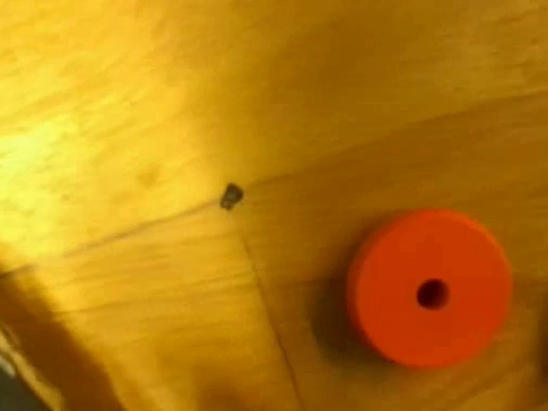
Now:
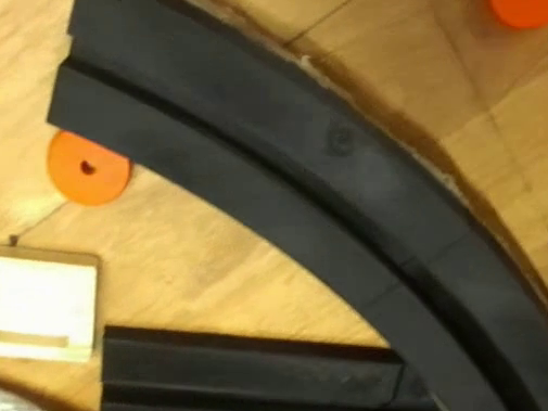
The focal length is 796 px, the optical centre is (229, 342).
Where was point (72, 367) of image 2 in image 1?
out of view
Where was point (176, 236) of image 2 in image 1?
out of view
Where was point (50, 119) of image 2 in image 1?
out of view
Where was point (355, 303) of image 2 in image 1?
out of view
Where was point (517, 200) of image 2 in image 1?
out of view
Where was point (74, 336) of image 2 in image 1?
out of view
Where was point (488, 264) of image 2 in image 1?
out of view
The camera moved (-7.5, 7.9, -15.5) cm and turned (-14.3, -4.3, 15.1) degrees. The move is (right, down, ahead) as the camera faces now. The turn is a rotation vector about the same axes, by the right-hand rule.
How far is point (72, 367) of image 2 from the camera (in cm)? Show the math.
Match in image 1: out of view, so can't triangulate
Estimated depth ≈ 41.6 cm
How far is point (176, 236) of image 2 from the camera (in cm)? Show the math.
Match in image 1: out of view, so can't triangulate
Estimated depth ≈ 38.4 cm
